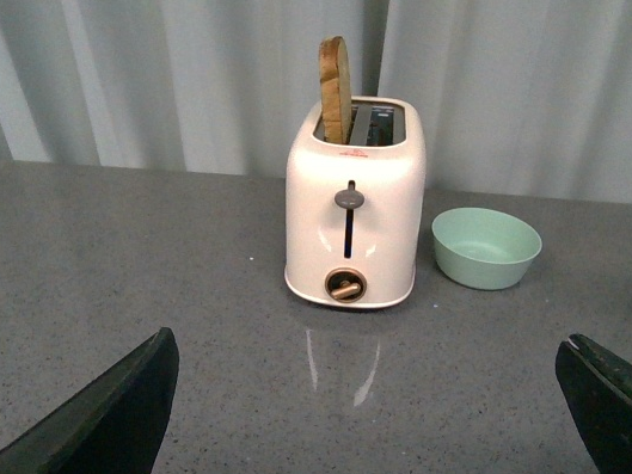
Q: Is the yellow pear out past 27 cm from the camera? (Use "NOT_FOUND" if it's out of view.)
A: NOT_FOUND
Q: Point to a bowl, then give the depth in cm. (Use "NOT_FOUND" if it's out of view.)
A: (488, 247), 58.4 cm
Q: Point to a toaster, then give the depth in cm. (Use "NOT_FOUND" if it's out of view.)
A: (356, 223), 41.6 cm
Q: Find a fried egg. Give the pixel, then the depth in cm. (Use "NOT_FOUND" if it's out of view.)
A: NOT_FOUND
